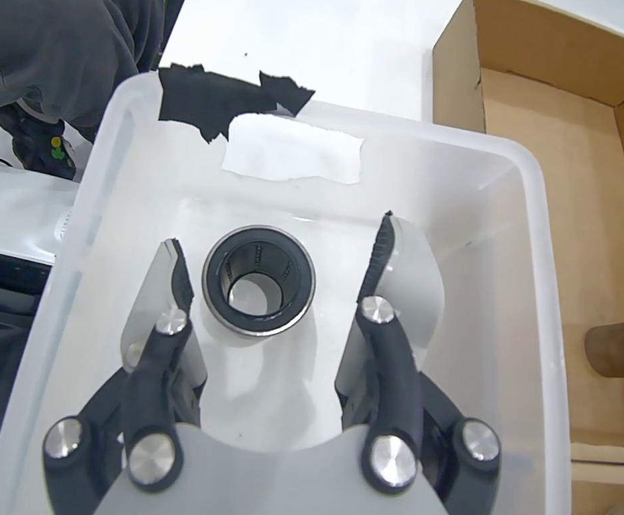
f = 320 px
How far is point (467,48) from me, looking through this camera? Approximately 23.0 centimetres.
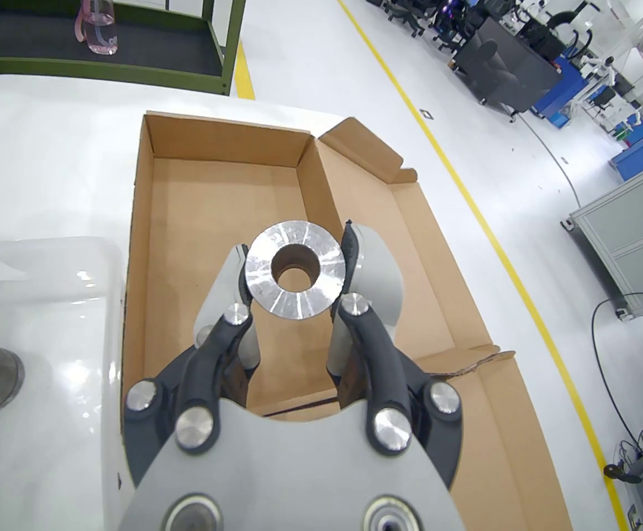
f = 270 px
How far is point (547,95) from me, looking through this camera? Approximately 330.4 centimetres.
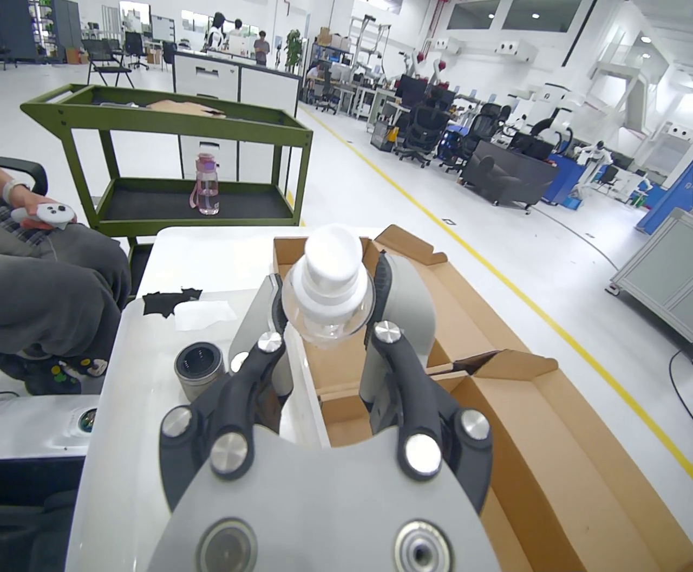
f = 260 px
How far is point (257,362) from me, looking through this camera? Approximately 8.2 centimetres.
